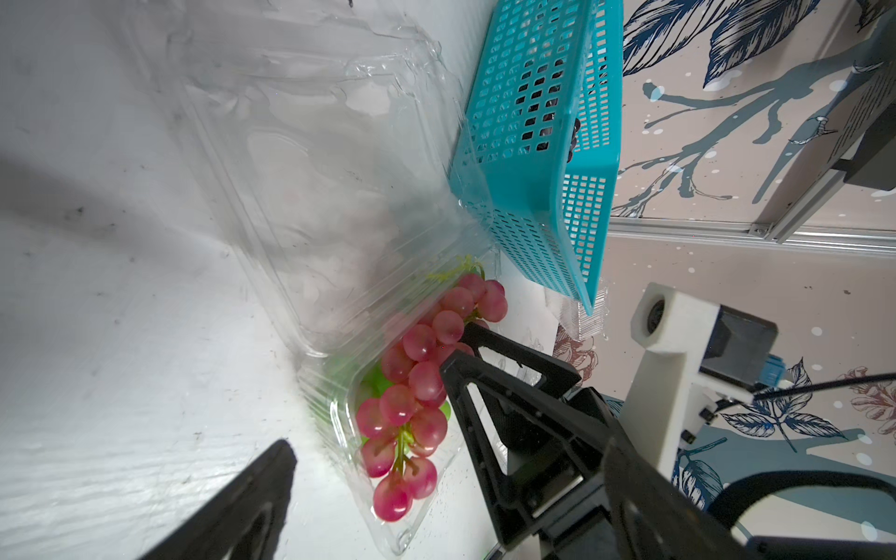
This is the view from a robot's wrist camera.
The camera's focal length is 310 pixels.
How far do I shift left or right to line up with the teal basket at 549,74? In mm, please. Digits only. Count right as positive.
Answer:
72
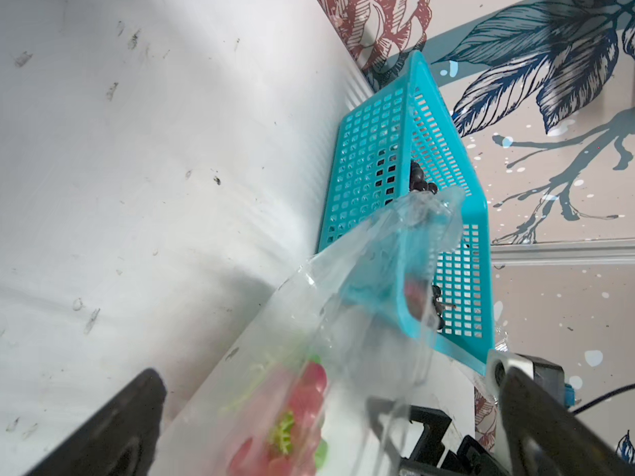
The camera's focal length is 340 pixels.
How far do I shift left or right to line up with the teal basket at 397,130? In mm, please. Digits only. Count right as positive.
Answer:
63
